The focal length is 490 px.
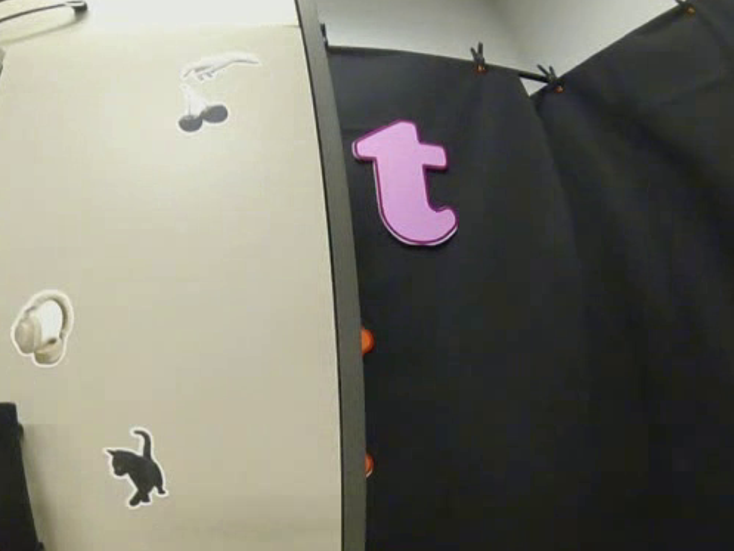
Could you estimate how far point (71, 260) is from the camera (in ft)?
0.95

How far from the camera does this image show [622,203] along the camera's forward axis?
3.156 ft

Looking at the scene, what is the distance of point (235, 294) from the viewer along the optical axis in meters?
0.32

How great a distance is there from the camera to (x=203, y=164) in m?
0.34

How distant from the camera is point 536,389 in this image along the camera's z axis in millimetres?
885

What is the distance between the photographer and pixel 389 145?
38.67 inches

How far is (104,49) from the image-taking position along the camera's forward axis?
13.93 inches

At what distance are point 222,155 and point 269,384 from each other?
0.664ft

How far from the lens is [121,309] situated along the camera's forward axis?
0.966 feet

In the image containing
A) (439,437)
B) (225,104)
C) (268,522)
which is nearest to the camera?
(268,522)

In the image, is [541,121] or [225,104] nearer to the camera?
[225,104]

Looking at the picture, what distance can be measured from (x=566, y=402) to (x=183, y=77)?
2.993 ft

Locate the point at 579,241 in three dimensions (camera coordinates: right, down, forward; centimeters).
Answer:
(50.1, -10.7, 102.7)

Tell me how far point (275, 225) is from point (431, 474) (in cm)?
67.5

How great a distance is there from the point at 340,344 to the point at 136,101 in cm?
28.6

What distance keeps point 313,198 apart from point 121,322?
0.582 feet

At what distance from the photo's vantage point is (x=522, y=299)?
936 millimetres

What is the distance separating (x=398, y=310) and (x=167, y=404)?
624mm

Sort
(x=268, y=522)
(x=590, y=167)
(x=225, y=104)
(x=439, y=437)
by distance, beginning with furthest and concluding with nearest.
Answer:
1. (x=590, y=167)
2. (x=439, y=437)
3. (x=225, y=104)
4. (x=268, y=522)

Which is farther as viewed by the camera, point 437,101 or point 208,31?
point 437,101

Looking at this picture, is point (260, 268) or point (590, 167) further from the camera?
point (590, 167)

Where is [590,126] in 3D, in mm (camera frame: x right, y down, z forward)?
(591, -447, 1066)

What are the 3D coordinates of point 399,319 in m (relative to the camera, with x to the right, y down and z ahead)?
(0.061, 0.091, 0.876)
